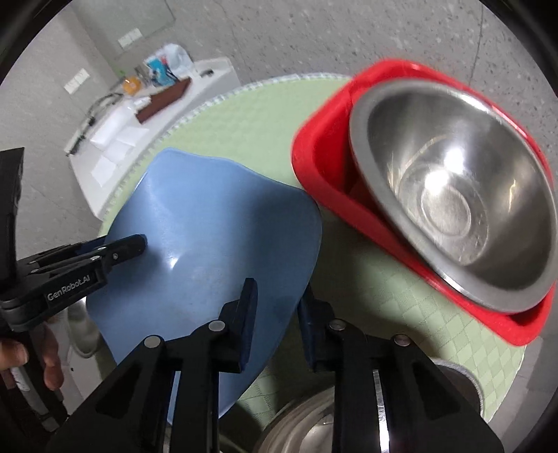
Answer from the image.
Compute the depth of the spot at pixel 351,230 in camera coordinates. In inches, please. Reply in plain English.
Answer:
Somewhere near 6.6in.
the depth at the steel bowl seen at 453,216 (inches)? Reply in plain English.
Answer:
Close to 5.8in.
